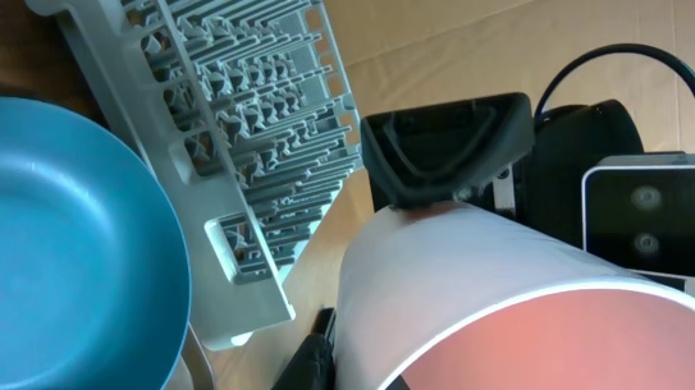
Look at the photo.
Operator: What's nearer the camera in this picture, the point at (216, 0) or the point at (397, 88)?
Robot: The point at (216, 0) is the nearer one.
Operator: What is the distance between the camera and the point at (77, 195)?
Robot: It's roughly 11.3 in from the lens.
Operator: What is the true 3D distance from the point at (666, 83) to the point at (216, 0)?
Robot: They're about 30.1 in apart.
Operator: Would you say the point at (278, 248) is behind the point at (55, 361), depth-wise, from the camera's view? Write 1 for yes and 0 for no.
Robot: 1
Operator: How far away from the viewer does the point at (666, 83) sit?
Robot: It's 29.5 in away.
